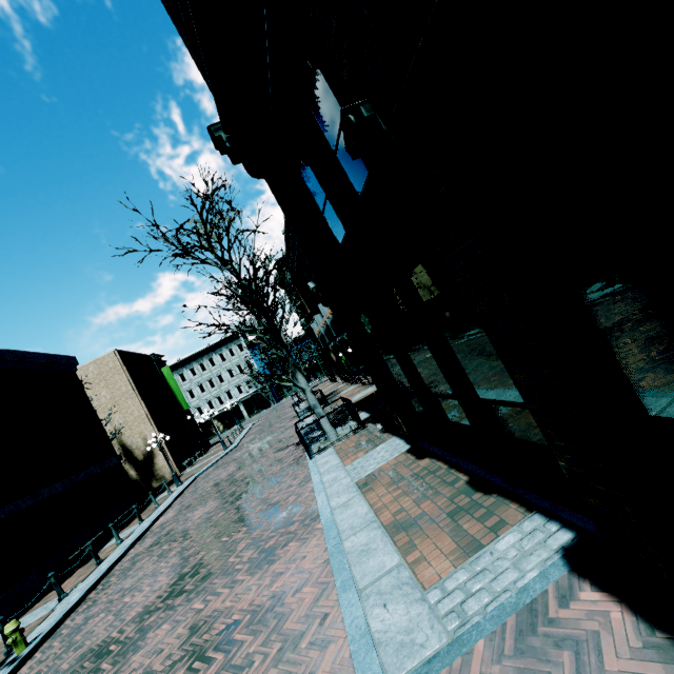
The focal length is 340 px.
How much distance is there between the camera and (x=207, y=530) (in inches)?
386

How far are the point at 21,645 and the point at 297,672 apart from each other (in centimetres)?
892

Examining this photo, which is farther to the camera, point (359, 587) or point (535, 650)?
point (359, 587)

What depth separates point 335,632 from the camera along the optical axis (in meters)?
3.77

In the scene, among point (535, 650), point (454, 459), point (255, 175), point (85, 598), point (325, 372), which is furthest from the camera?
point (325, 372)

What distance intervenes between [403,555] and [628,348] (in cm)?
353

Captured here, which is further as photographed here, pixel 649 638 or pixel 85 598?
pixel 85 598

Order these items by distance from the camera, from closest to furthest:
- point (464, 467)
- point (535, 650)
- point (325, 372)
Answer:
point (535, 650) < point (464, 467) < point (325, 372)

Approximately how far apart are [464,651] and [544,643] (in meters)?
0.65

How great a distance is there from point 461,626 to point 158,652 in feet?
16.6

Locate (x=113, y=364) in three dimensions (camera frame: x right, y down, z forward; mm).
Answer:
(-18718, 2334, 28188)

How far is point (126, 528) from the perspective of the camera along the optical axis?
16531 mm

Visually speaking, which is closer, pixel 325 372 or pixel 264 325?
pixel 264 325

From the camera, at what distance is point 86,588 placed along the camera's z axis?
10.0 m

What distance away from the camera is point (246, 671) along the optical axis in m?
3.91

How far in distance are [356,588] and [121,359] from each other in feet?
101

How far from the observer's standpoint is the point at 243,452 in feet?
70.4

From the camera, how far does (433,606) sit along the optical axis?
128 inches

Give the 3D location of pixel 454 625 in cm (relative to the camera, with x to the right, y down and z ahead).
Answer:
(103, 254, 297)

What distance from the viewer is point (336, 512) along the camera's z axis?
6.25m

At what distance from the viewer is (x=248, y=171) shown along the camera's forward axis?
790cm

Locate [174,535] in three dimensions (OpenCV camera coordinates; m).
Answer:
(-5.40, 6.59, 11.18)

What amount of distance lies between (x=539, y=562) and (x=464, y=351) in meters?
2.13
